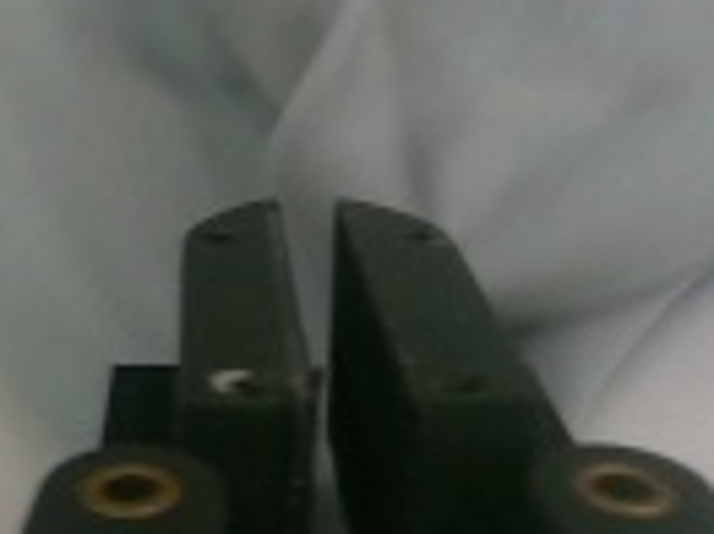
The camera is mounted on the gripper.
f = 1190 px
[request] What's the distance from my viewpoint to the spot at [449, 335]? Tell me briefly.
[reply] Estimated at 8.6 cm.
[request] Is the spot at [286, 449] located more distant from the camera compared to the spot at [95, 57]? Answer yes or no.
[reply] no
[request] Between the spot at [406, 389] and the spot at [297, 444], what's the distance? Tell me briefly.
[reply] The distance is about 0.8 cm.
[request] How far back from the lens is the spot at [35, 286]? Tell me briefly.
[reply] Roughly 13.8 cm.
